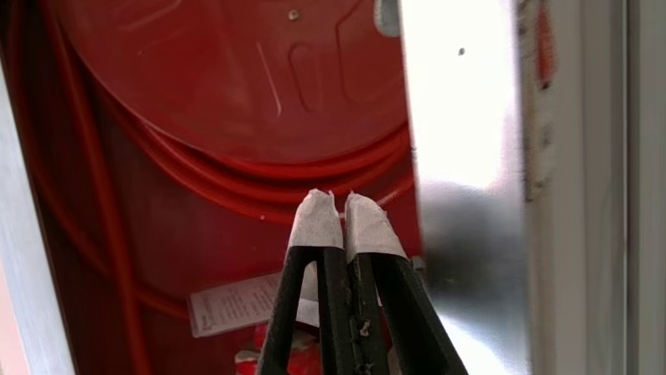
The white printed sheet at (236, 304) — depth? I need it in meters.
0.577 m.
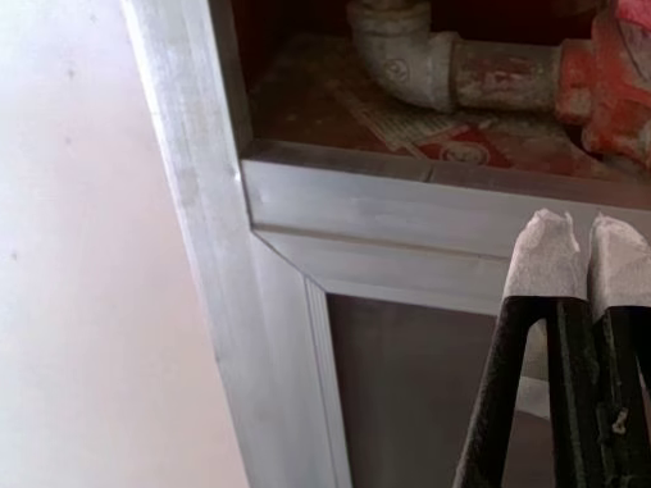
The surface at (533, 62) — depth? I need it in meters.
0.414 m.
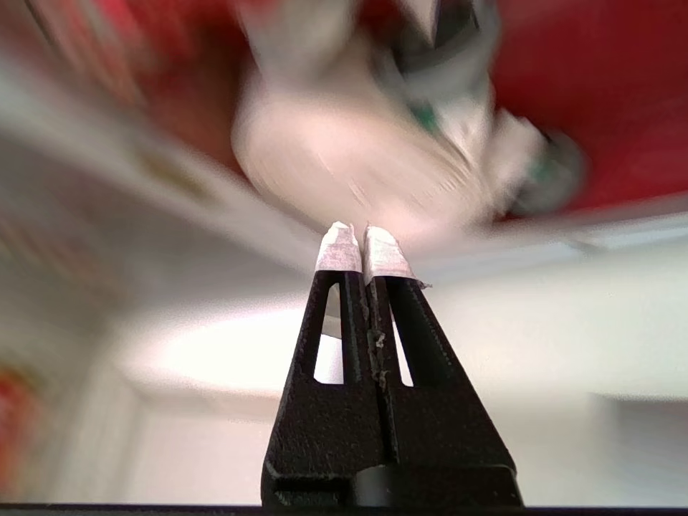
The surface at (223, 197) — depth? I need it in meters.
0.468 m.
